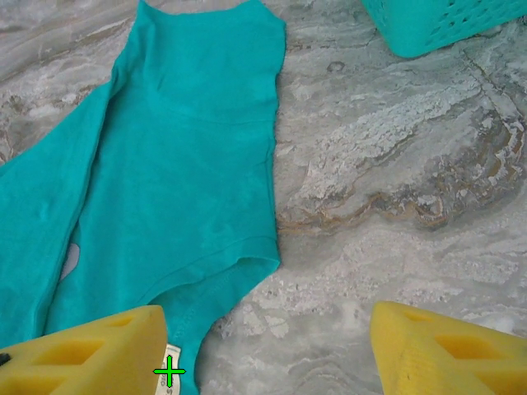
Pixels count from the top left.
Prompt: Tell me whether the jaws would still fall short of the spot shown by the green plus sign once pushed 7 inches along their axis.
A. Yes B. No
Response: B

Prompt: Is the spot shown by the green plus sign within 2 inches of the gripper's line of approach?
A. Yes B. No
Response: B

